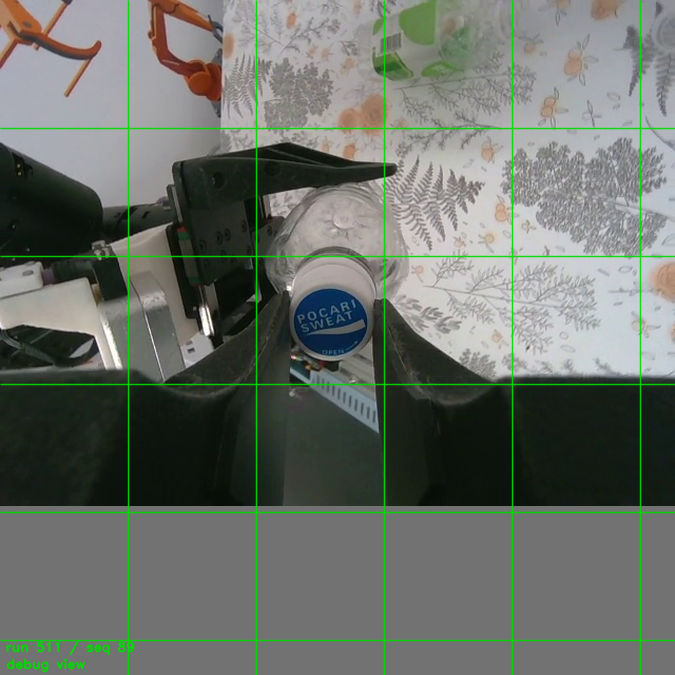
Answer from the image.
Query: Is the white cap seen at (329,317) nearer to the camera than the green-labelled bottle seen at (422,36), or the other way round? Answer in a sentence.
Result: Between the green-labelled bottle seen at (422,36) and the white cap seen at (329,317), the one that comes first in depth is the white cap.
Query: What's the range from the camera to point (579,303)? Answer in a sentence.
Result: The z-distance from the camera to point (579,303) is 13.5 inches.
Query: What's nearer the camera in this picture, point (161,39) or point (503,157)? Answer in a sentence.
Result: Between point (161,39) and point (503,157), the one that comes first in depth is point (503,157).
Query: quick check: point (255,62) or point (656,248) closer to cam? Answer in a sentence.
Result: Of the two, point (255,62) and point (656,248), the one nearest the camera is point (656,248).
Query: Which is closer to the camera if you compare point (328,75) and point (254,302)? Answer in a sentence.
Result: From the camera's viewpoint, the closer of point (328,75) and point (254,302) is point (254,302).
